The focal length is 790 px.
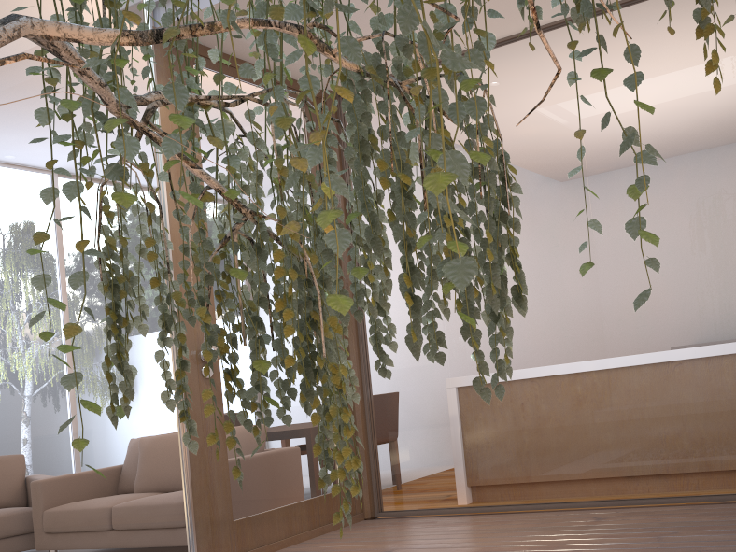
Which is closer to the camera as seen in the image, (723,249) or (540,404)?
(723,249)

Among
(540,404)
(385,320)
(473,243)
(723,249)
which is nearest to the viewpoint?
(385,320)

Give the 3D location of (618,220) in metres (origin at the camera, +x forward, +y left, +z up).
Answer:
(3.71, -1.19, 0.28)

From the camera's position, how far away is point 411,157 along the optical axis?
4.49ft

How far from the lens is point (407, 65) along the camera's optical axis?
1.45 metres

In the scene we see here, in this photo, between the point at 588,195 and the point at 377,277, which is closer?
the point at 377,277

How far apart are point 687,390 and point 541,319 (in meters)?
0.86

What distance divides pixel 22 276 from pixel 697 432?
2.82m

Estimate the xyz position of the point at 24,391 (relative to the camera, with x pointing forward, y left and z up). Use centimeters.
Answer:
(331, 119, -43)

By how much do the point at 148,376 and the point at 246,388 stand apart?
51cm

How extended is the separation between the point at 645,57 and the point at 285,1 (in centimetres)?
165

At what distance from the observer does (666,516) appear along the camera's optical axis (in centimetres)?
318

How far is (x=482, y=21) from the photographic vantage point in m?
3.99

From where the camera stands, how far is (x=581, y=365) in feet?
12.4

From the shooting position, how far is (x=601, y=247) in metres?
3.76

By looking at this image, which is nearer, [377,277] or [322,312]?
[322,312]

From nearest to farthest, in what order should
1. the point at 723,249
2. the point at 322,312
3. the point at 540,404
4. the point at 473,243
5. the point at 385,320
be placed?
the point at 322,312 → the point at 385,320 → the point at 723,249 → the point at 540,404 → the point at 473,243

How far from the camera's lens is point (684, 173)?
351 centimetres

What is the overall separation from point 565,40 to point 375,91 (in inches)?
122

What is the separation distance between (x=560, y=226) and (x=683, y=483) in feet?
4.66

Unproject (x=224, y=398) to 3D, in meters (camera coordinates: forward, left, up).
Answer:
(3.97, 0.63, -0.58)

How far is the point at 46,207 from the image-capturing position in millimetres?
3509

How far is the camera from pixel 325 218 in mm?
624
